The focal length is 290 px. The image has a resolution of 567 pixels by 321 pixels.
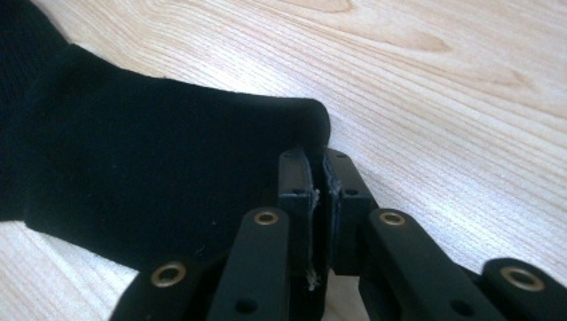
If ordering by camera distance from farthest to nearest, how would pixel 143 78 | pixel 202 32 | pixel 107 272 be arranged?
pixel 202 32
pixel 143 78
pixel 107 272

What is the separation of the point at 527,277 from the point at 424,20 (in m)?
0.126

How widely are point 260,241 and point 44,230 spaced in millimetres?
91

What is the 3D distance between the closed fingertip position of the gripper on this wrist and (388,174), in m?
0.033

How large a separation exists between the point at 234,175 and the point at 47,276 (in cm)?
8.4

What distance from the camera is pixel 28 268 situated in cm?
11.2

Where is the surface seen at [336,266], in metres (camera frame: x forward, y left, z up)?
(0.079, -0.015, -0.029)

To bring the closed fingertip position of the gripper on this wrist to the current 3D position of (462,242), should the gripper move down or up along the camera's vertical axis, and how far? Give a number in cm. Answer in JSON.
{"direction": "down", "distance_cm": 2.1}

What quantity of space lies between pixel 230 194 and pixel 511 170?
0.108m

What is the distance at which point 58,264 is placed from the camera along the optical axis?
111mm

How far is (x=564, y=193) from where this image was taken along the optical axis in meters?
0.108

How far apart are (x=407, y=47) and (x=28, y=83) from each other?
17.4 cm

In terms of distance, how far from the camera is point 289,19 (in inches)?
5.77

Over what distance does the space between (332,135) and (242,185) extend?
0.042m

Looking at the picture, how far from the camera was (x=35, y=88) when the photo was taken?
0.126 m

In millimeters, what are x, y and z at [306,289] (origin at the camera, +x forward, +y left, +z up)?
(84, -7, -37)

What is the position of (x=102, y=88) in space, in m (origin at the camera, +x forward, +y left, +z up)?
(0.125, 0.078, 0.031)

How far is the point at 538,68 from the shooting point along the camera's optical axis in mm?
127

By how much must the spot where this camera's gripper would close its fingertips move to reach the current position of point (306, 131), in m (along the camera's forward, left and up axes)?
(-0.008, 0.000, 0.019)

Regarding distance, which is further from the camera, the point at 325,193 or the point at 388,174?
the point at 388,174

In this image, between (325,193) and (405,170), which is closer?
(325,193)

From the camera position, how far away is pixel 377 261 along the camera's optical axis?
0.064m

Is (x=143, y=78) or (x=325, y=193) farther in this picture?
(x=143, y=78)

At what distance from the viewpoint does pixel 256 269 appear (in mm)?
57

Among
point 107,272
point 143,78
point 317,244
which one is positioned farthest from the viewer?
point 143,78

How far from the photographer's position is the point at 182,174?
3.96 inches

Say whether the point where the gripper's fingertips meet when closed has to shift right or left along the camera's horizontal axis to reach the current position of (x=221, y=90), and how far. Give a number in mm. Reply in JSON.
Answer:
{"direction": "left", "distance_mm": 36}
